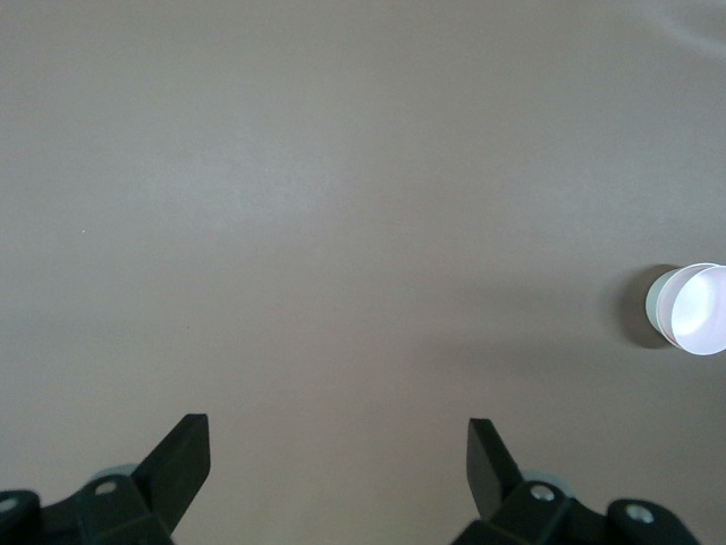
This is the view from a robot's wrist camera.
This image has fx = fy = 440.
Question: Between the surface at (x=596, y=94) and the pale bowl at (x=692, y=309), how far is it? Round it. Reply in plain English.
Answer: That's roughly 32 centimeters.

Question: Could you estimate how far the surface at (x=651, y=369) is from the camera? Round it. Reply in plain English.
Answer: Its depth is about 62 centimeters.

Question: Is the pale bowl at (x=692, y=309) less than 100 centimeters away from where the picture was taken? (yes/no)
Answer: Yes

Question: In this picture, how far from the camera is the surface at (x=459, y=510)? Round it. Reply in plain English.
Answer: Looks like 66 centimeters.

